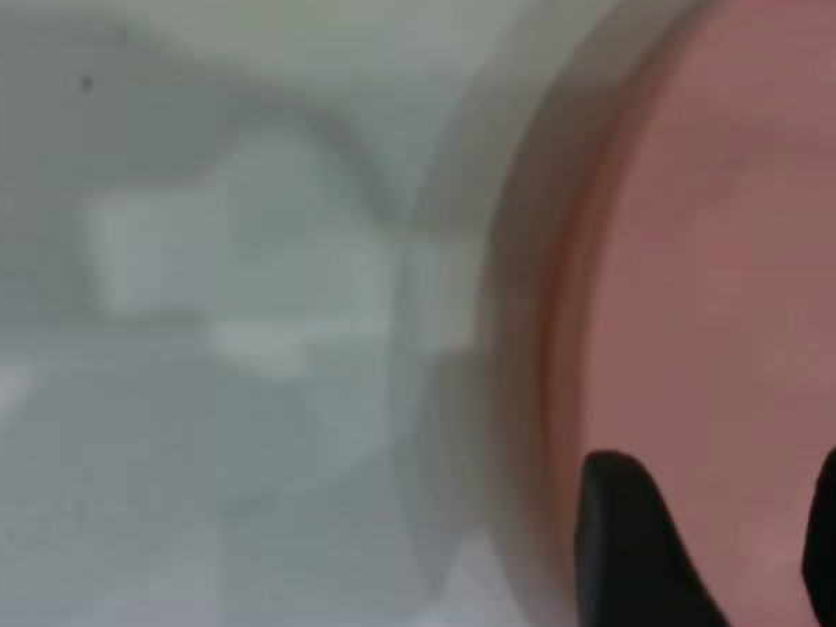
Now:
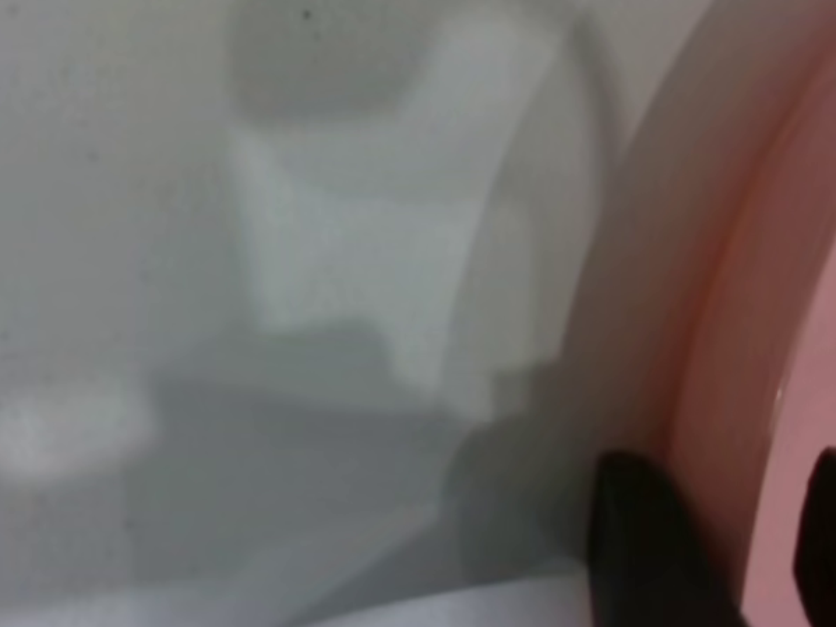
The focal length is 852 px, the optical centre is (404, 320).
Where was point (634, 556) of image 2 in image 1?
on the gripper
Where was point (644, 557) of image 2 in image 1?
on the gripper
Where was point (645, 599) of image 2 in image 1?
on the gripper
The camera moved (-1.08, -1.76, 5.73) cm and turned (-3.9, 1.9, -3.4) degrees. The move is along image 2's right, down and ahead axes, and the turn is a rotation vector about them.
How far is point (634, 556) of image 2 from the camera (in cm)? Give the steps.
Same point in image 1: it moves with the camera, so can't triangulate
Depth by eye ≈ 9.8 cm
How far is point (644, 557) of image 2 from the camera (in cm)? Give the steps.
Same point in image 1: it moves with the camera, so can't triangulate
Depth by eye ≈ 9.9 cm
